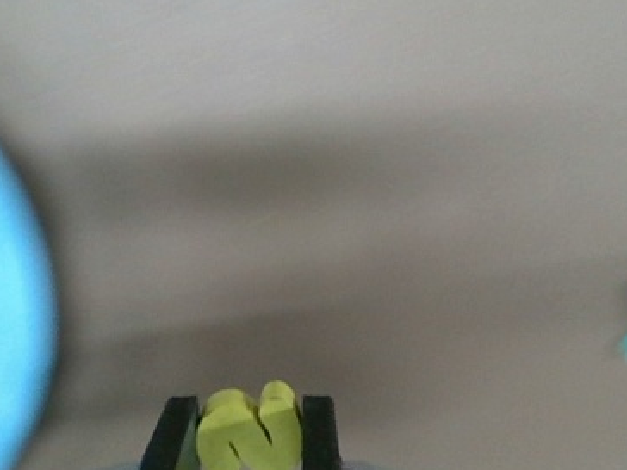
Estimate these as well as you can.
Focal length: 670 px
Depth to the spot at pixel (545, 365), please. 26.3cm
Depth to the spot at pixel (183, 31), please. 21.6cm
Depth to the spot at pixel (298, 298), please. 24.4cm
Depth to the spot at pixel (588, 467), please. 27.7cm
Depth to the spot at pixel (11, 302), please. 21.8cm
